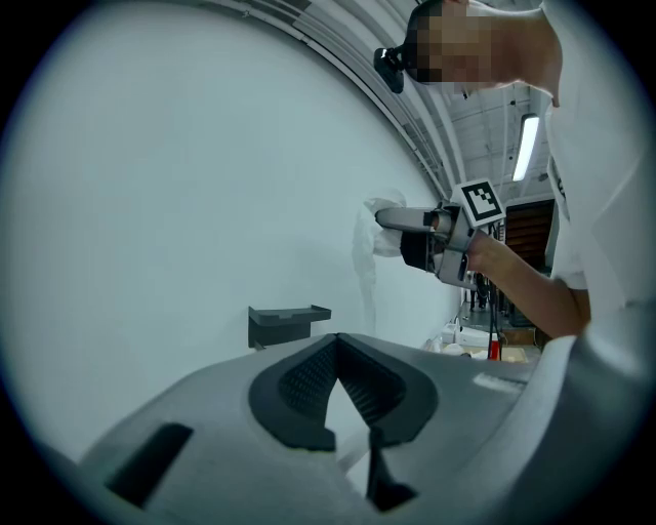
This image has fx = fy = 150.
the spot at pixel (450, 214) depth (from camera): 185 millimeters
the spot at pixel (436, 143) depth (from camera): 1121 millimeters
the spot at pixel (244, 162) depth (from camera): 332 millimeters
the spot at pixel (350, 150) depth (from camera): 648 millimeters
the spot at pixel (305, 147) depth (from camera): 471 millimeters
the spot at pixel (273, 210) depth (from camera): 385 millimeters
